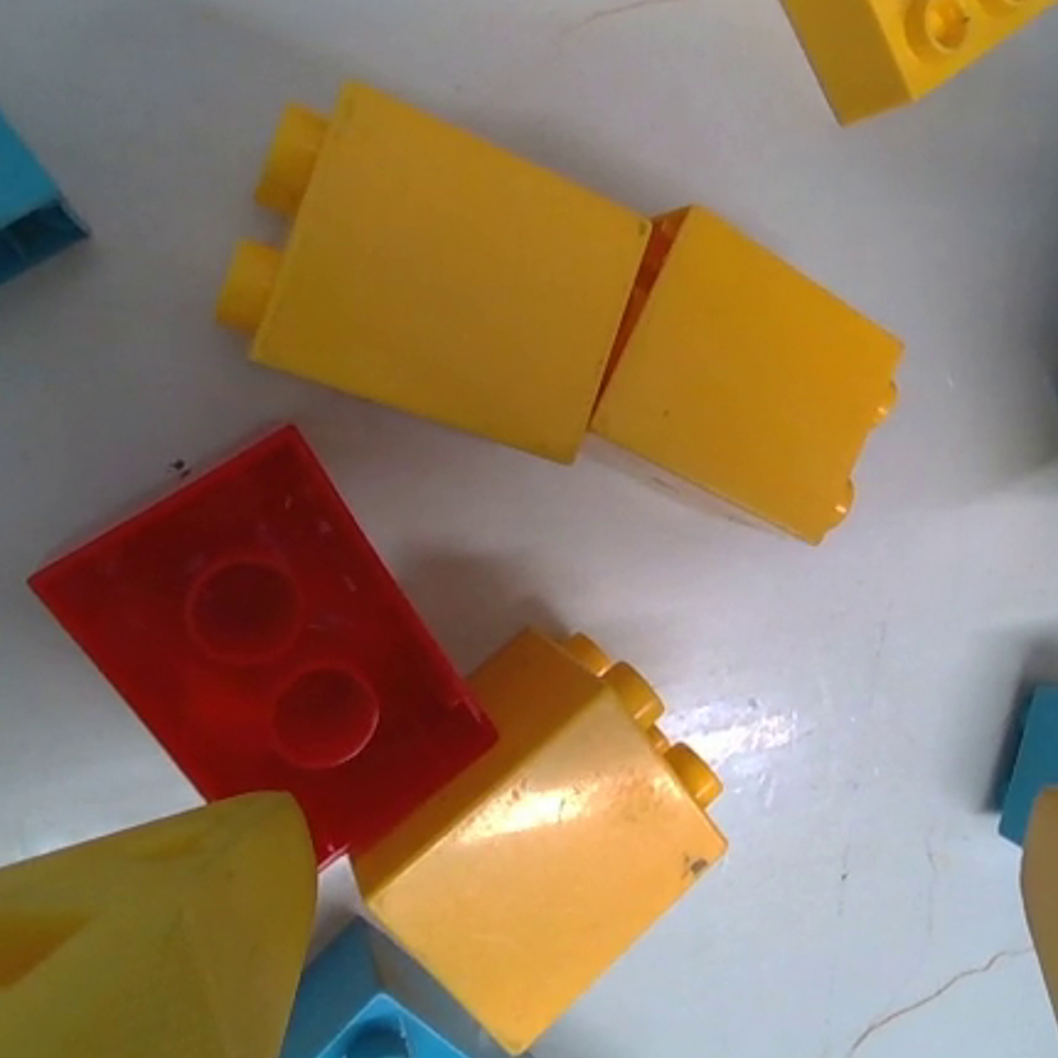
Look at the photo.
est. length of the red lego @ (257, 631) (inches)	2
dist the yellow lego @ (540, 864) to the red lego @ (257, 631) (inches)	2
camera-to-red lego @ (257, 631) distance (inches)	4
